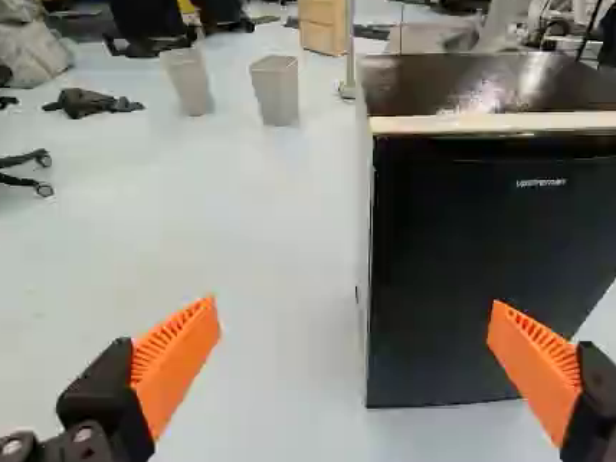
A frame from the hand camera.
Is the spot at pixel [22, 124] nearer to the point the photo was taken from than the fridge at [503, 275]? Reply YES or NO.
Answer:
NO
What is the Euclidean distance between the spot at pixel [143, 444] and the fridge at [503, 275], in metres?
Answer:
Somewhere around 0.592 metres.
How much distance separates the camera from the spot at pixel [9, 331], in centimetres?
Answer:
Roughly 127.3 centimetres from the viewpoint.
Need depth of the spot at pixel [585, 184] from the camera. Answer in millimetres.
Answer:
Looks like 435 millimetres.
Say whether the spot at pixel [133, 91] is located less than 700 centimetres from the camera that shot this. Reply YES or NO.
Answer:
YES
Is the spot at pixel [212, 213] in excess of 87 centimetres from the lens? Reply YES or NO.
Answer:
YES
